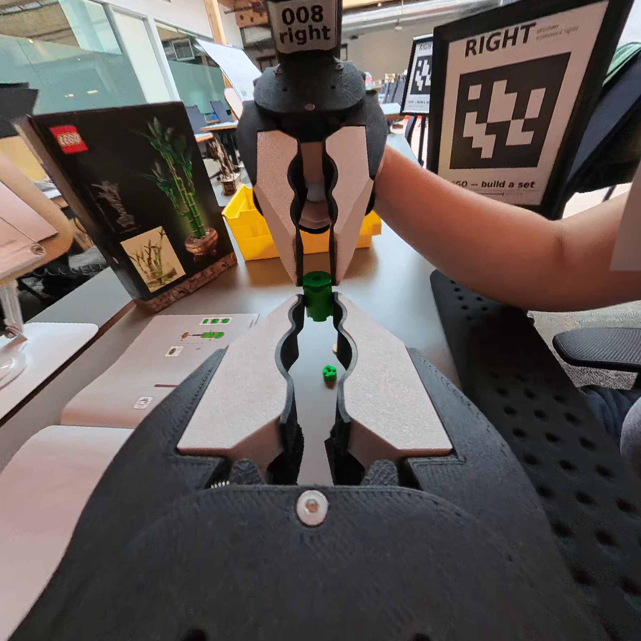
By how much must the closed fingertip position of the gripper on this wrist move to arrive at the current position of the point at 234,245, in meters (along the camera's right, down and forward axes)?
(-0.202, -0.163, 0.482)

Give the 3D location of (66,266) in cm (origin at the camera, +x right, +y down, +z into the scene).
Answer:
(-146.6, -31.0, 155.5)

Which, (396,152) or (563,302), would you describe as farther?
(563,302)

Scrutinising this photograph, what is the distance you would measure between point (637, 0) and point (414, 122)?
94.49 inches

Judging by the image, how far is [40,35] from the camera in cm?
346.6

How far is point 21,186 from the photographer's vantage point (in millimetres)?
339

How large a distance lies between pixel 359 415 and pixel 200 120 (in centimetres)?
526.2

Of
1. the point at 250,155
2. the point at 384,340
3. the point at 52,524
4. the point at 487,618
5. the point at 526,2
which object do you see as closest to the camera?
the point at 487,618

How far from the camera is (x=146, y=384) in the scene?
12.72 inches

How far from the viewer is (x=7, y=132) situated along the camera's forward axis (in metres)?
1.27

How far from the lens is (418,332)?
1.156ft

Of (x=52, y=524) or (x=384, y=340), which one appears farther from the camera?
(x=52, y=524)

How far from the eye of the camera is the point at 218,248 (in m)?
0.51

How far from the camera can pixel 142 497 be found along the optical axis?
2.18 inches

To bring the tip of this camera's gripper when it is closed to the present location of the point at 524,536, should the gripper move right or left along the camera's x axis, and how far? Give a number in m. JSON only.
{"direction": "right", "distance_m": 0.038}

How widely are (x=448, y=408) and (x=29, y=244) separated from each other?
477 millimetres

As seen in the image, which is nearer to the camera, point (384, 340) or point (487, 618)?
point (487, 618)

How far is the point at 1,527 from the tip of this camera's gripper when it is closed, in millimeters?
327

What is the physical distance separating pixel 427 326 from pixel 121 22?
24.085 ft

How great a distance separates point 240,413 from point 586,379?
4.815 ft

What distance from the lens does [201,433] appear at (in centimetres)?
6.8

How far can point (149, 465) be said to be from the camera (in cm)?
6.1

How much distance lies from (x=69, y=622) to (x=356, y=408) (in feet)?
0.20

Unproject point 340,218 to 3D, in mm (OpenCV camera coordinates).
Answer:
(11, -55, 144)

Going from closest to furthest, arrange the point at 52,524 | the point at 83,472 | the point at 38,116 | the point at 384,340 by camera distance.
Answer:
the point at 384,340 → the point at 52,524 → the point at 83,472 → the point at 38,116

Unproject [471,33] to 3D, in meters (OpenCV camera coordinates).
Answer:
(0.244, -0.462, 0.434)

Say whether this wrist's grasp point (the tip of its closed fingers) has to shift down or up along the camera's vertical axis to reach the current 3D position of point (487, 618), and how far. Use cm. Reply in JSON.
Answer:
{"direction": "down", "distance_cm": 5.7}
